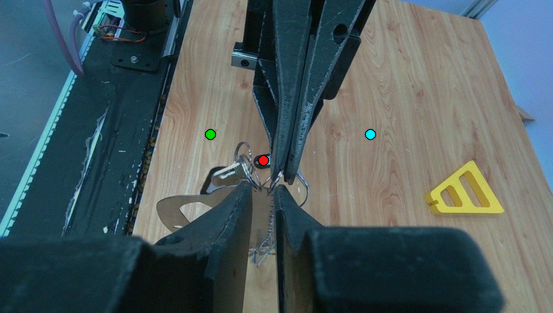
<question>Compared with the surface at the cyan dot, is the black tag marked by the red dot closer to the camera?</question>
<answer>yes</answer>
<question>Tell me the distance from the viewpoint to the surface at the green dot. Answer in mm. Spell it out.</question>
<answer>four hundred twenty millimetres</answer>
